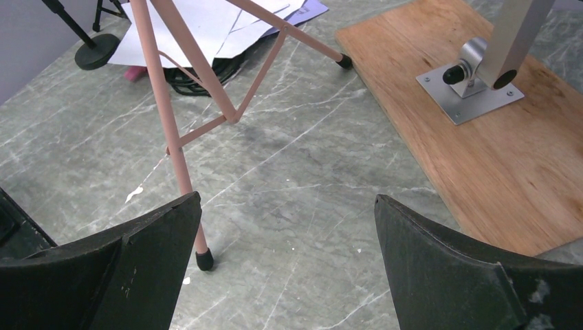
Toward which side of the photo does the pink leg at <163, 102> have to be moved to sit in line with the gripper?
right
Is the wooden board at <500, 161> hovering to the left of the claw? (yes/no)
no
The wooden board at <500, 161> won't move. To reach it, does the pink leg at <163, 102> go up or down in the image?
down
